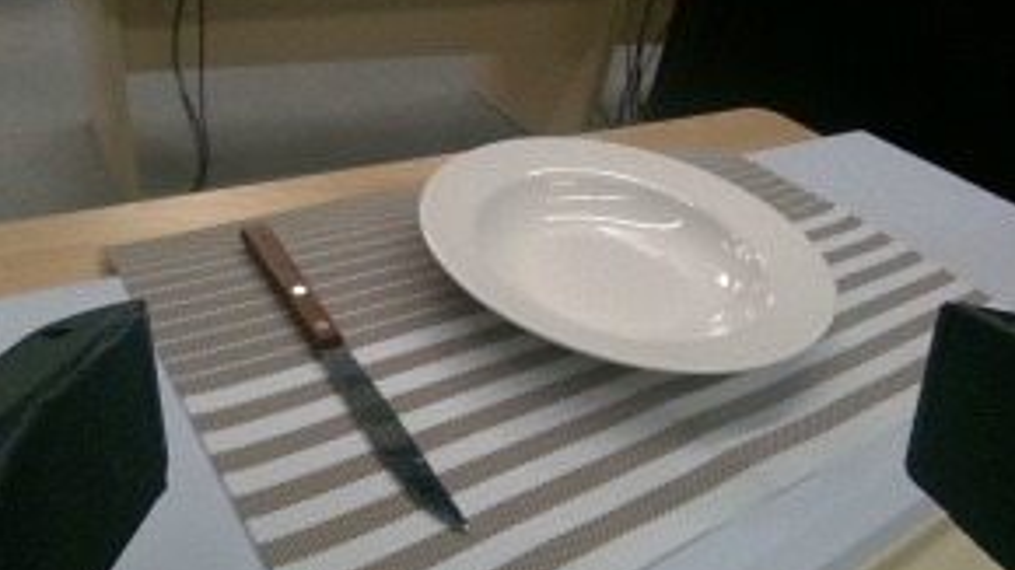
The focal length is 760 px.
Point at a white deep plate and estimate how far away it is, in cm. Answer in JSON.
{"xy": [600, 239], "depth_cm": 44.0}
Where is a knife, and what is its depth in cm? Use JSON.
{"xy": [376, 414], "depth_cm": 31.3}
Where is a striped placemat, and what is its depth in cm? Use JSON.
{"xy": [600, 459], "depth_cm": 31.3}
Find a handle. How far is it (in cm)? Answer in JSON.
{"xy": [260, 243], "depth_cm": 38.6}
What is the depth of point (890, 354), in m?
0.402
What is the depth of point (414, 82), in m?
2.361
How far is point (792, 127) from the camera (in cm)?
68.9
